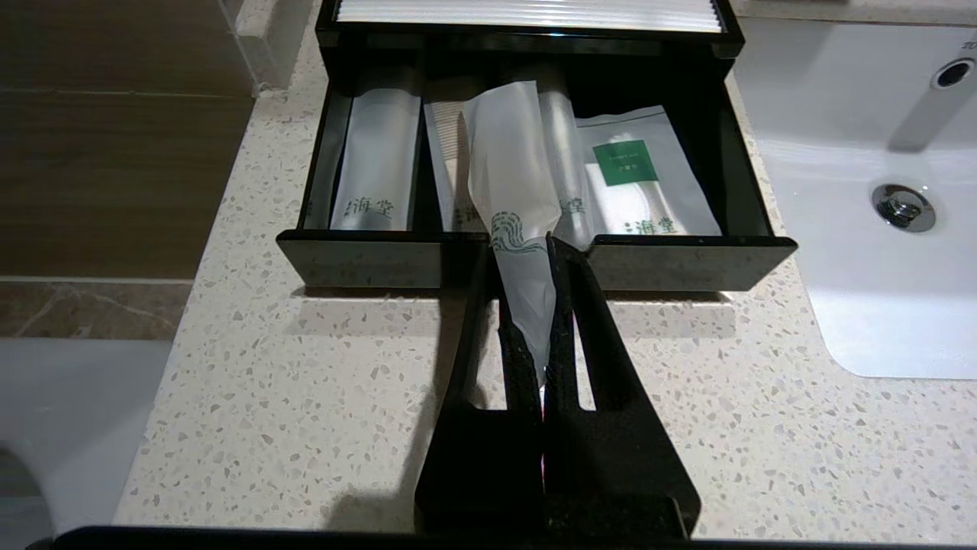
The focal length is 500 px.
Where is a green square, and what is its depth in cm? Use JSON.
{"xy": [622, 155], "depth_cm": 26.4}
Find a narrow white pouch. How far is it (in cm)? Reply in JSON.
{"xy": [652, 203], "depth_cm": 25.0}
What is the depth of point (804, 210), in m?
0.469
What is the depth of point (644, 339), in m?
0.240
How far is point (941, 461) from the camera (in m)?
0.217
